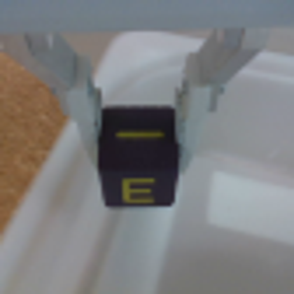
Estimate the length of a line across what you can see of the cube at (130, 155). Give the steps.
True span: about 3.6 cm
Opposite edges: (99, 155), (176, 155)
Span in the image = 176 - 99 = 77 px
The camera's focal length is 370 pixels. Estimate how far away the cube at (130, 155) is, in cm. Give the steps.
Distance from the camera = focal length * true span / span in the image = 370 * 3.6 / 77 = 17.3 cm
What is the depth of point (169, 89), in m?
0.27
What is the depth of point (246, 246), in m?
0.27
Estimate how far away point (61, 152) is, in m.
0.20
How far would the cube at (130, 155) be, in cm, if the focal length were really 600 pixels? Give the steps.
Distance from the camera = focal length * true span / span in the image = 600 * 3.6 / 77 = 28.1 cm
